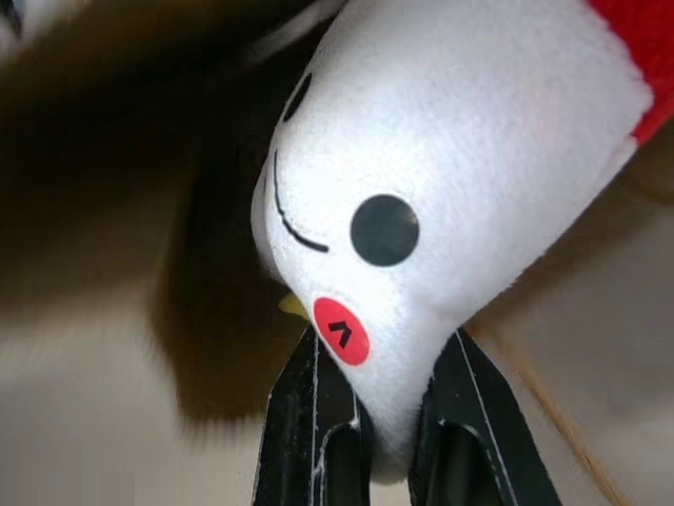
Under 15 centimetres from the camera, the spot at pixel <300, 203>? Yes
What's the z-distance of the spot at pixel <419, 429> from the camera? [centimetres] 6.6 centimetres
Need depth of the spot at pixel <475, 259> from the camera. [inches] 2.2 inches
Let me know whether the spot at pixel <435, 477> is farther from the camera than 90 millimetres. No
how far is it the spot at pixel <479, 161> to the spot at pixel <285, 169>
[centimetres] 2.9 centimetres
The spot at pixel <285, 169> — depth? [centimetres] 6.6 centimetres
